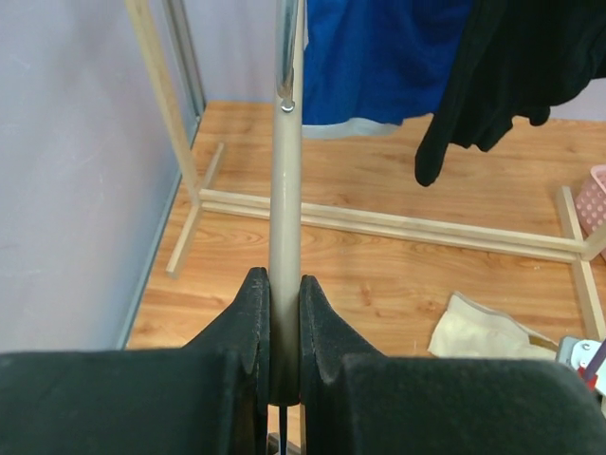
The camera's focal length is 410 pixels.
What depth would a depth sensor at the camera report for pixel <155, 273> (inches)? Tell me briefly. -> 24.0 in or so.
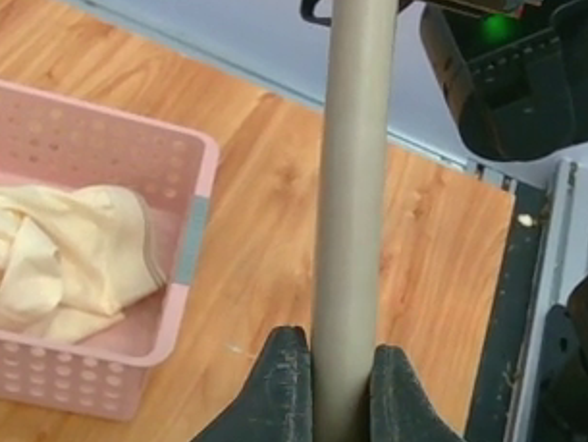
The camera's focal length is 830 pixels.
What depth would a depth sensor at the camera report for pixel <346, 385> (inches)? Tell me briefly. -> 4.8 in or so.
